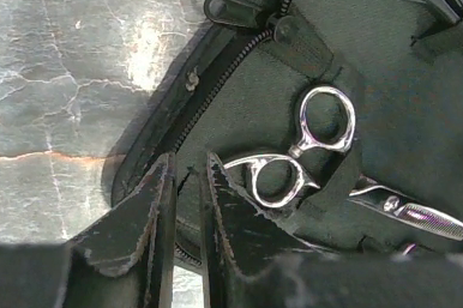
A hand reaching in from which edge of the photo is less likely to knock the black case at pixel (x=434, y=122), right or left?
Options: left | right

left

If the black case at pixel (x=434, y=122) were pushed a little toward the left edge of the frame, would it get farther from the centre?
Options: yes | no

no

